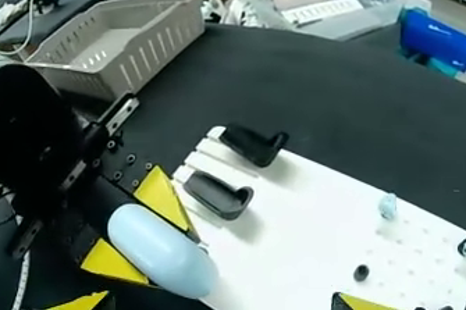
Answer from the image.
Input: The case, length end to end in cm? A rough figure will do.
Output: around 5 centimetres
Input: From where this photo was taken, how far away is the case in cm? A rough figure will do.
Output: around 11 centimetres
